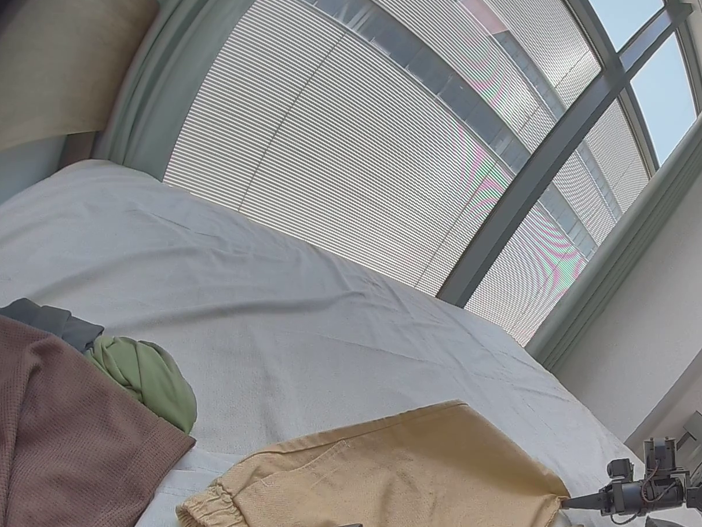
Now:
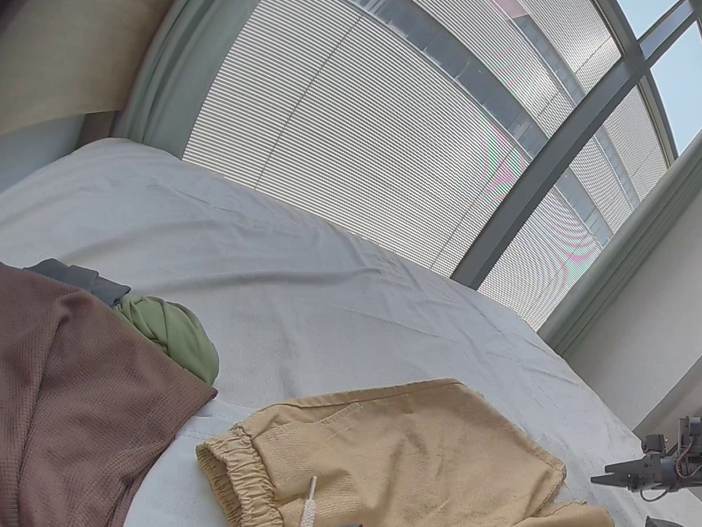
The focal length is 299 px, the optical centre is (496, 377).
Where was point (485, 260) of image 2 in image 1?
[471, 276]
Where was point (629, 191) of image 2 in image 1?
[612, 202]
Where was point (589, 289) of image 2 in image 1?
[575, 302]
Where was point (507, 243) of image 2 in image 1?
[492, 260]
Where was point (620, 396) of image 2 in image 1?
[610, 410]
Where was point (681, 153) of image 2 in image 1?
[662, 164]
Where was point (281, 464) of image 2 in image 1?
[265, 522]
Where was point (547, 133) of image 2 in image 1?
[529, 148]
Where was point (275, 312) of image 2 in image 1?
[255, 346]
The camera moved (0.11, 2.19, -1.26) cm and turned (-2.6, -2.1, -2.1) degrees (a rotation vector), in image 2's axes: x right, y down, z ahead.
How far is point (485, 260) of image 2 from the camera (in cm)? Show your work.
In image 1: (471, 276)
Lens distortion: small
Corrected for the turn = (471, 276) rotated by (2.6, 2.1, 2.1) degrees = (486, 260)
Disparity in x = 486 - 485 = 1 px, too small to triangulate
Estimated depth ≈ 150.0 cm
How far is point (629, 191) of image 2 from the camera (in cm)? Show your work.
In image 1: (612, 202)
Lens distortion: too large to triangulate
Estimated depth ≈ 171.7 cm
